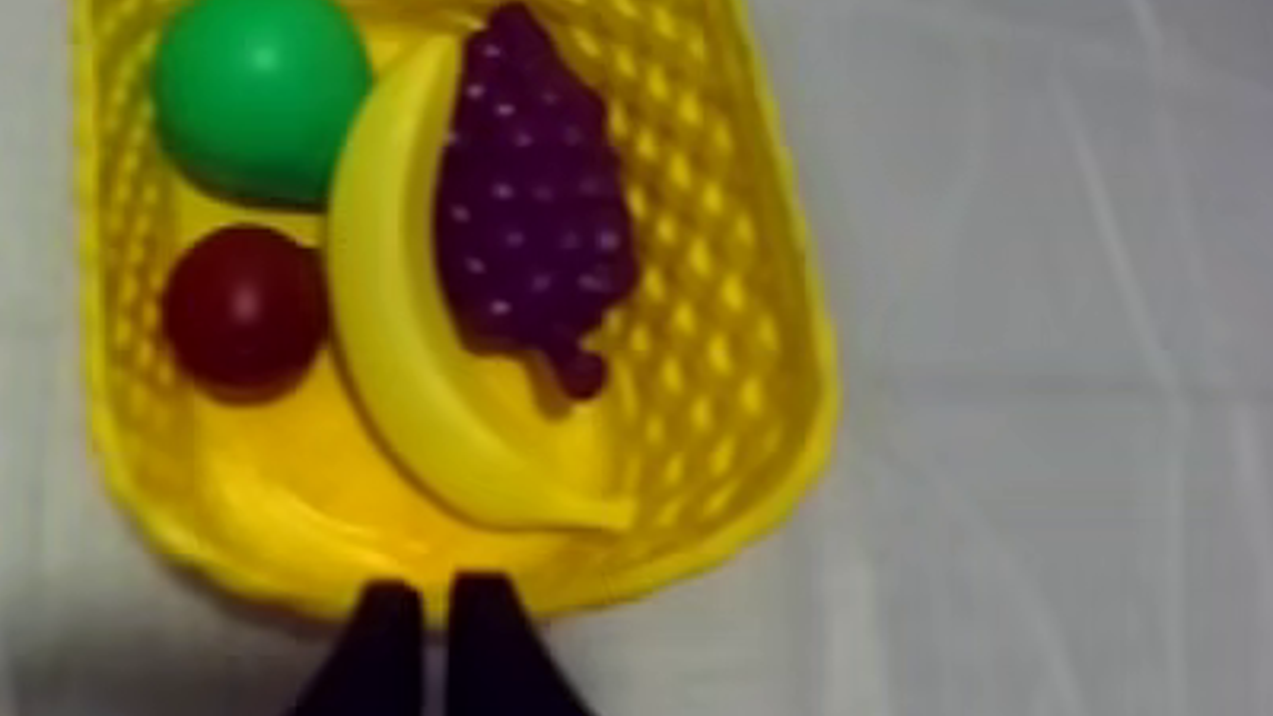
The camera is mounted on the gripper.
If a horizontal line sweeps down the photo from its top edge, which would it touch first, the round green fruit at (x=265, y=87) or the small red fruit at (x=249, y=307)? the round green fruit
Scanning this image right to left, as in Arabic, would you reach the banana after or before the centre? after
